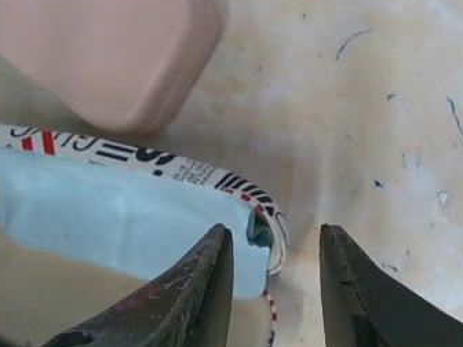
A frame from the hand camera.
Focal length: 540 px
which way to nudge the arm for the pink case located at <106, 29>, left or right left
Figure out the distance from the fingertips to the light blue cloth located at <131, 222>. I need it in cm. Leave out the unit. 10.1
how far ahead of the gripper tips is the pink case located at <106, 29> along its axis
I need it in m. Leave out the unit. 0.099
